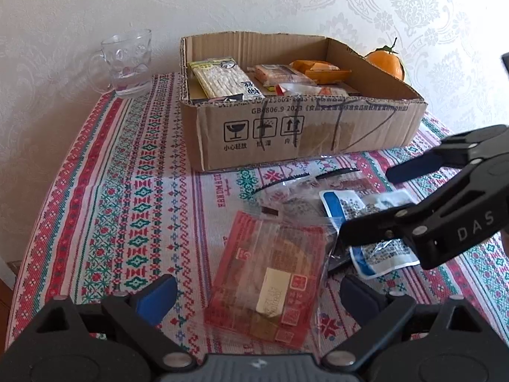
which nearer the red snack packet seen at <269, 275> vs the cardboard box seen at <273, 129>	the red snack packet
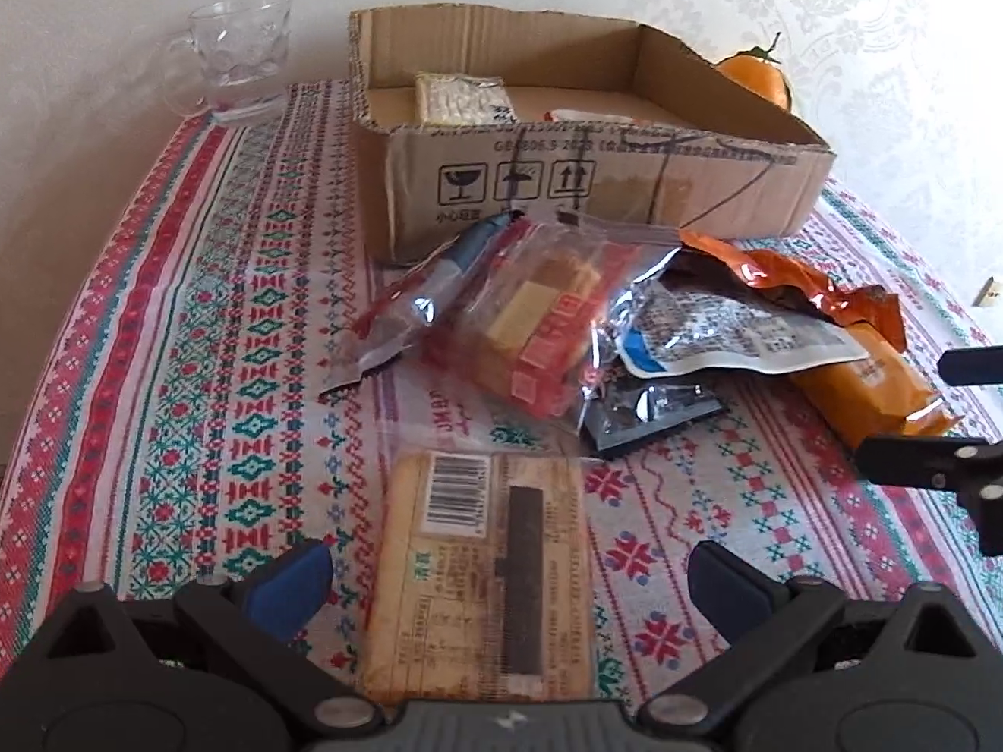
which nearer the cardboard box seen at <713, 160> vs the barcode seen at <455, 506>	the barcode
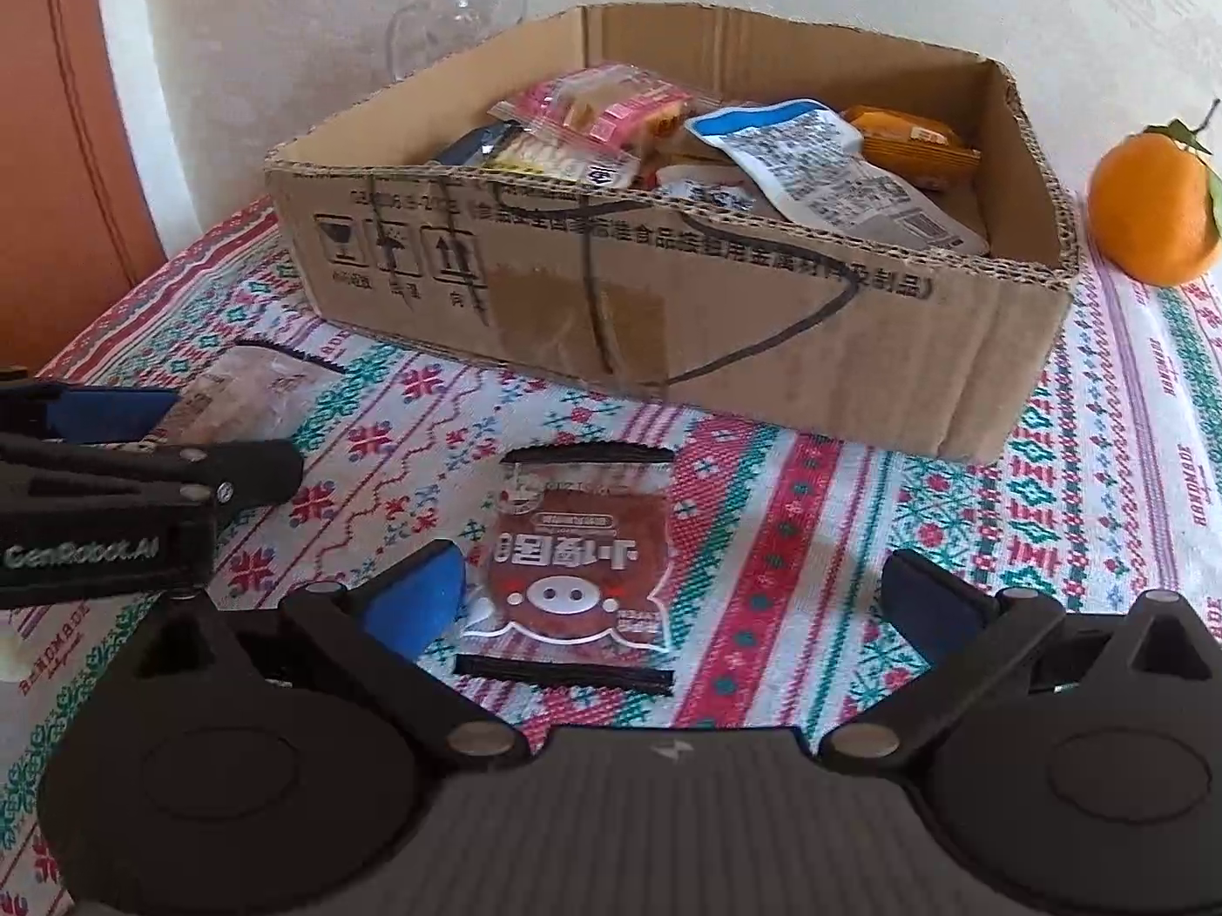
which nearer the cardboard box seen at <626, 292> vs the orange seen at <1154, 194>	the cardboard box
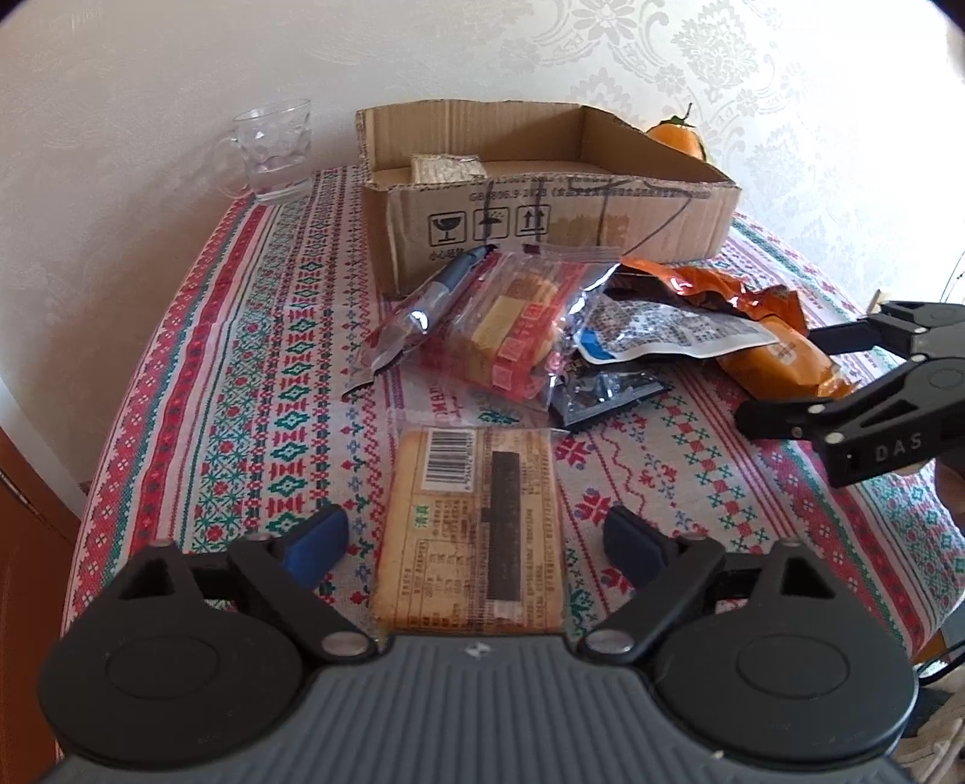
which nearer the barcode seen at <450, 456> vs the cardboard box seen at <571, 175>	the barcode
